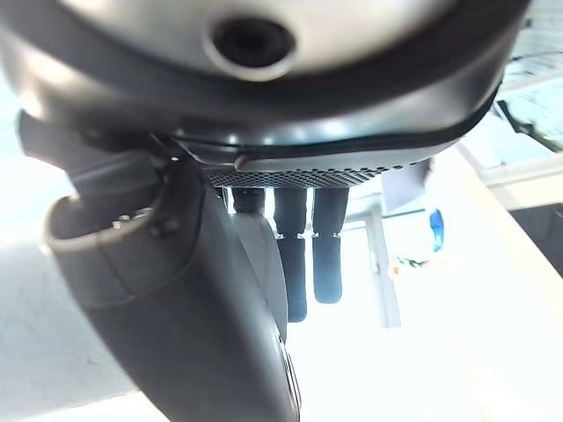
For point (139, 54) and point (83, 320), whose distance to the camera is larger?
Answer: point (83, 320)
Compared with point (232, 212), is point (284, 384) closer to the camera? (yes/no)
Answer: Yes.
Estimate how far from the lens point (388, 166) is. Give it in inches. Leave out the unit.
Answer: 2.9
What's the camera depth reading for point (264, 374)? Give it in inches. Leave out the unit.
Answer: 2.9
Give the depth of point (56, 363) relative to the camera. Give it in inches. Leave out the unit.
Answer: 4.1
